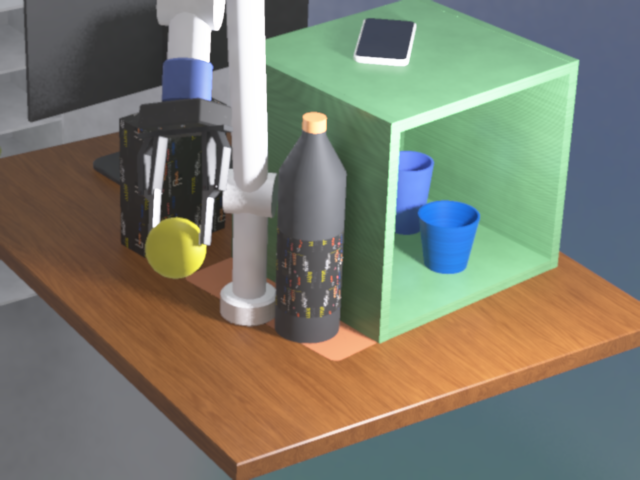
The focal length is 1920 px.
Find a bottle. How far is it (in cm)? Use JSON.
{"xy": [310, 237], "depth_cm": 249.4}
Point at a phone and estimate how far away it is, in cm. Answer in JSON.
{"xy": [385, 41], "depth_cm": 265.5}
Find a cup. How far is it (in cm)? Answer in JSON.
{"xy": [411, 190], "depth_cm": 278.5}
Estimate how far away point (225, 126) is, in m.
2.078
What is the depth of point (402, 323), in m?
2.593
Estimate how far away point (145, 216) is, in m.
2.737
